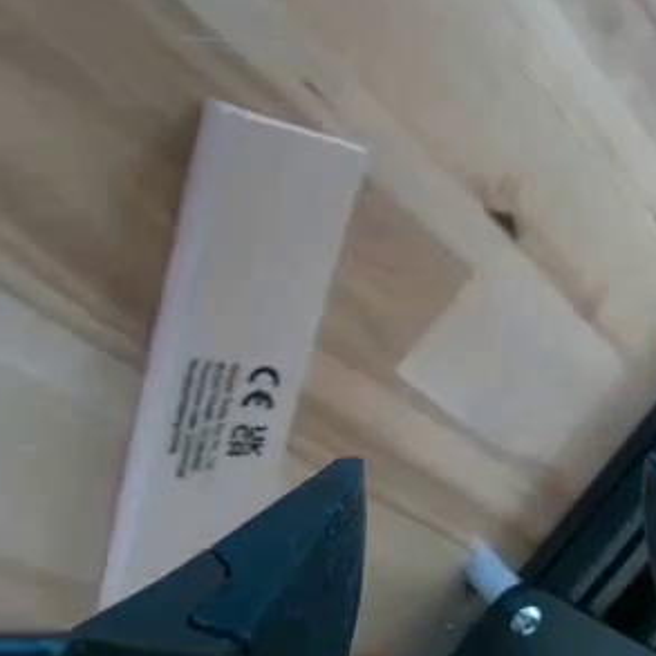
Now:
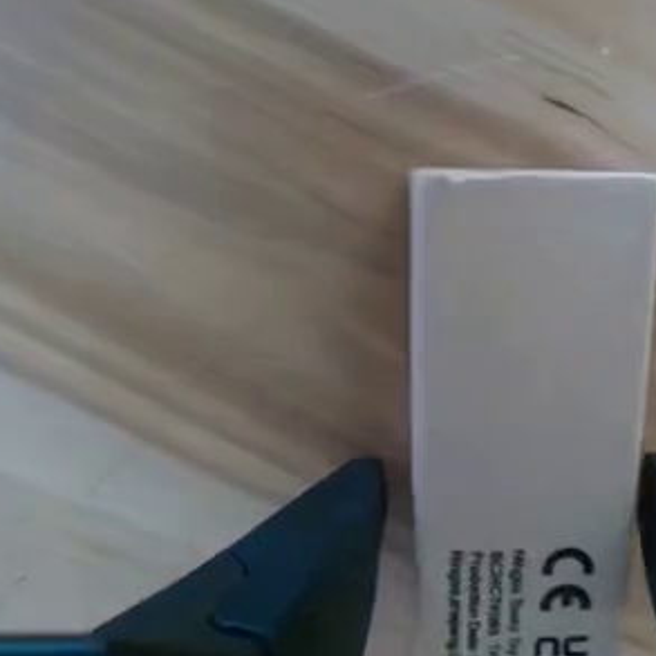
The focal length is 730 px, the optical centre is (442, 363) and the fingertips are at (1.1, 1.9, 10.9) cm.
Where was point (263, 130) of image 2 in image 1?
[106, 39]
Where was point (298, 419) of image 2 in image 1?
[78, 253]
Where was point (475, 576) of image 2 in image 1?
[203, 377]
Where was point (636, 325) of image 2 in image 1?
[332, 239]
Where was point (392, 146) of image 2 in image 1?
[195, 77]
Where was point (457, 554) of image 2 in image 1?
[195, 361]
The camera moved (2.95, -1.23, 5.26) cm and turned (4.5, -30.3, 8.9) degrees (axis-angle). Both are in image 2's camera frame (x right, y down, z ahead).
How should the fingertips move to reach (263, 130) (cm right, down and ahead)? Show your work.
In image 1: (106, 39)
Lens distortion: small
With the camera's turn undone = (106, 39) rotated by (-4.5, 30.3, -8.9) degrees = (480, 154)
Parallax in x = 480 - 263 = 217 px
Pixels from centre = 480 - 442 = 38 px
Depth = (focal length × move right - pixels from centre × move ahead) / parallax = (730 × 2.95 - 38 × 5.26) / 217 = (2153.5 - 199.88) / 217 = 1953.62 / 217 = 9.0 cm
Right of the camera = (x - centre x) × depth / focal length = (263 - 442) × 9.0 / 730 = -2.2 cm
Down from the camera = (y - centre y) × depth / focal length = (130 - 363) × 9.0 / 730 = -2.9 cm
From the fingertips = (right, down, depth) - fingertips = (-2.2, -2.9, 9.0) - (1.1, 1.9, 10.9) = (-3.3, -4.8, -1.9) cm
Is that point where the fingertips would close? no
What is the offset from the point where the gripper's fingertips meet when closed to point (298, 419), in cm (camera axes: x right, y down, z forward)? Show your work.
In image 1: (78, 253)
Lens distortion: small
With the camera's turn undone = (78, 253) rotated by (-4.5, 30.3, -8.9) degrees = (483, 343)
Parallax in x = 483 - 298 = 185 px
Pixels from centre = 483 - 442 = 41 px
Depth = (focal length × move right - pixels from centre × move ahead) / parallax = (730 × 2.95 - 41 × 5.26) / 185 = (2153.5 - 215.66) / 185 = 1937.84 / 185 = 10.5 cm
Right of the camera = (x - centre x) × depth / focal length = (298 - 442) × 10.5 / 730 = -2.1 cm
Down from the camera = (y - centre y) × depth / focal length = (419 - 363) × 10.5 / 730 = 0.8 cm
From the fingertips = (right, down, depth) - fingertips = (-2.1, 0.8, 10.5) - (1.1, 1.9, 10.9) = (-3.2, -1.1, -0.4) cm
Is that point where the fingertips would close? maybe
